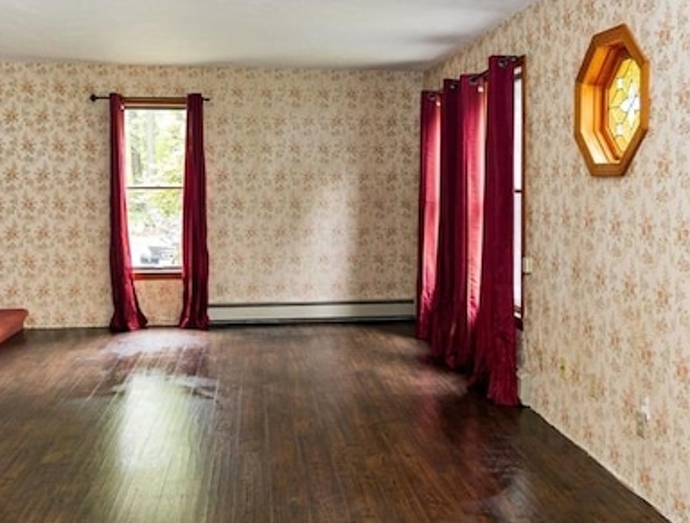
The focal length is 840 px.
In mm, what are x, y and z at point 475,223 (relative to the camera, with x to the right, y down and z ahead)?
(972, -283, 6360)

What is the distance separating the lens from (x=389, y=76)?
882 centimetres

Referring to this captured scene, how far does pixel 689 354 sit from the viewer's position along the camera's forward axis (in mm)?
3522

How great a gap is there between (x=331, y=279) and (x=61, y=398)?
12.4 ft

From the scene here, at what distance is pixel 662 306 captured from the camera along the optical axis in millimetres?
3755

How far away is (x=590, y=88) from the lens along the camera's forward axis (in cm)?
460

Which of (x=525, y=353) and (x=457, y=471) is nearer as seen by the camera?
(x=457, y=471)

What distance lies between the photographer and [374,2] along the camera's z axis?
5.40 metres

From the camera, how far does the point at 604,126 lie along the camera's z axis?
4577mm

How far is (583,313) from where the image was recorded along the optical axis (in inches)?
183

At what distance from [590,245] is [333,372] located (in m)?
2.52

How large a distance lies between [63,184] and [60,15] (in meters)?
2.83

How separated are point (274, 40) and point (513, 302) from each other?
292 cm

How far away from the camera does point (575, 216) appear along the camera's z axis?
476cm

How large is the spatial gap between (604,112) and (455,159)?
228 centimetres

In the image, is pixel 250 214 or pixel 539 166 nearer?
pixel 539 166

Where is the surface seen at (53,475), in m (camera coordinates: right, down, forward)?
(-1.44, 1.05, 4.08)

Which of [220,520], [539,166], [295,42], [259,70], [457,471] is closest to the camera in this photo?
[220,520]

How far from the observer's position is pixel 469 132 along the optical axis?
642cm

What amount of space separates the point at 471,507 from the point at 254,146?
5.55 meters

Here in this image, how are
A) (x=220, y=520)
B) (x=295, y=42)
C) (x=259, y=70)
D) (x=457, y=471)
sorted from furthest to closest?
1. (x=259, y=70)
2. (x=295, y=42)
3. (x=457, y=471)
4. (x=220, y=520)

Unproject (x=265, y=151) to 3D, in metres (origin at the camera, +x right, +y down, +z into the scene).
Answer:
(-0.83, -1.13, 8.62)

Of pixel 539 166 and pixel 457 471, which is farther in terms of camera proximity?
pixel 539 166
